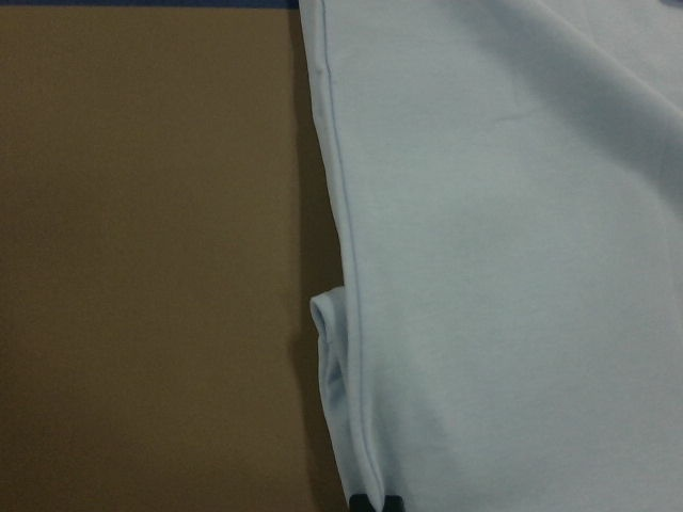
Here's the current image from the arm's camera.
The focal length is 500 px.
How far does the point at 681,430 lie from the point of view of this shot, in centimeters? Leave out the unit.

17.8

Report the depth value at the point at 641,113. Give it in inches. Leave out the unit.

8.6

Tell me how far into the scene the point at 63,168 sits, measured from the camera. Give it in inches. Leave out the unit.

6.8

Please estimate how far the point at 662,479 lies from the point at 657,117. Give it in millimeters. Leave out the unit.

150

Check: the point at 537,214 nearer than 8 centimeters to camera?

no

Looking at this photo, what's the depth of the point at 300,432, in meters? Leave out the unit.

0.160

